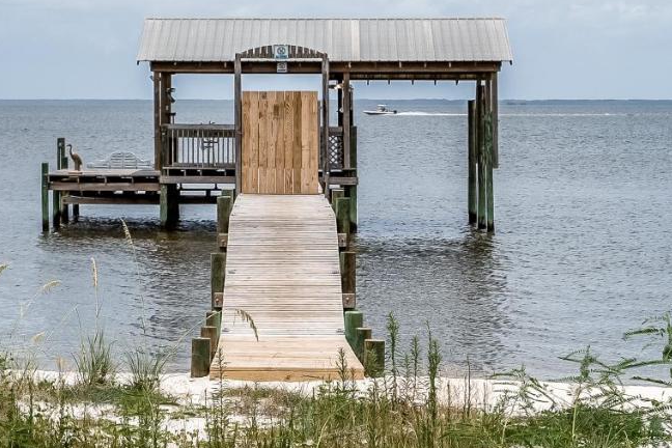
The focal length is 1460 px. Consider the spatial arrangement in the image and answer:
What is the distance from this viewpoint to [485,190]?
118ft

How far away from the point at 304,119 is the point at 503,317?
16.8 ft

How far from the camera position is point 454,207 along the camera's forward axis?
146ft

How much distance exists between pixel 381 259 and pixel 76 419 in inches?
821

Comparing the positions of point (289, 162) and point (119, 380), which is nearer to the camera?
point (119, 380)

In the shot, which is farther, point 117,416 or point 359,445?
point 117,416

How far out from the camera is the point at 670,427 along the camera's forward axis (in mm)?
9135

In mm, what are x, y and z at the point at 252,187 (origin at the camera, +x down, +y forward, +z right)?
(-604, 23883, -1369)

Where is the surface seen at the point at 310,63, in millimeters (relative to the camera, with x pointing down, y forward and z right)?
(-3049, 27821, -487)

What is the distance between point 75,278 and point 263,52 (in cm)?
541

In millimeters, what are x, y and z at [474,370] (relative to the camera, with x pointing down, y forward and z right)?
(1612, 16067, 1518)

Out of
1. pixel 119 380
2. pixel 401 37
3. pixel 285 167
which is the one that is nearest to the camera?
pixel 119 380

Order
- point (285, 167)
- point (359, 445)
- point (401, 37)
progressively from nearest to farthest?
point (359, 445) < point (285, 167) < point (401, 37)

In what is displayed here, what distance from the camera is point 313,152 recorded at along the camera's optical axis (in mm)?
24089

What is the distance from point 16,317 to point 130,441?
39.3 ft

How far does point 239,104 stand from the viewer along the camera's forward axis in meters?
24.3

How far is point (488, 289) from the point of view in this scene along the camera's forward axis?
974 inches

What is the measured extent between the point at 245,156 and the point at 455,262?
644 centimetres

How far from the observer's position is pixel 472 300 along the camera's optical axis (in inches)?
916

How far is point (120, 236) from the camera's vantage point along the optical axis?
3286cm

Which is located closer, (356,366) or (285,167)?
(356,366)

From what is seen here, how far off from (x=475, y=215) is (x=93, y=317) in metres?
18.0

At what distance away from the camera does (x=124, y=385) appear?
10771mm
